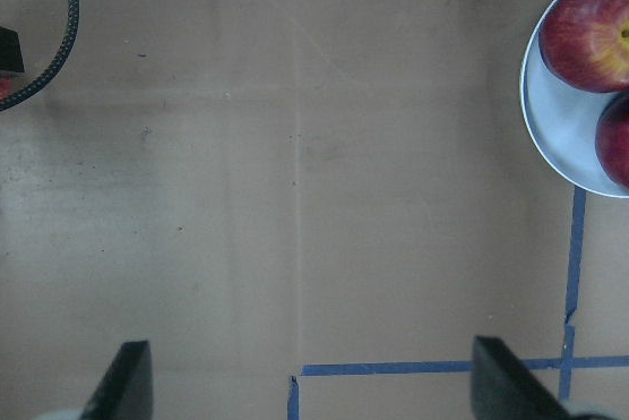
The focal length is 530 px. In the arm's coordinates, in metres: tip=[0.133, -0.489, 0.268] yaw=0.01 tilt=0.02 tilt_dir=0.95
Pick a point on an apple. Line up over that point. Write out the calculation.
Apple: pixel (585, 28)
Spot straight below the gripper: (283, 205)
Gap right in the picture ≈ 0.195 m
Gap up in the picture ≈ 0.123 m
Picture right, in the arm's axes = (cos(yaw), sin(yaw)) = (cos(0.01), sin(0.01)) = (1.000, 0.010)
Picture up, in the arm's axes = (-sin(yaw), cos(yaw)) = (-0.010, 1.000)
Move = gap right * picture right + gap up * picture up = 0.195 * (1.000, 0.010) + 0.123 * (-0.010, 1.000) = (0.194, 0.125) m
New position = tip + move = (0.133, -0.489) + (0.194, 0.125) = (0.327, -0.364) m
Length of the move = sqrt(0.194^2 + 0.125^2) = 0.231 m
Lined up already (within 0.02 m)? 0.231 >= 0.02, so no
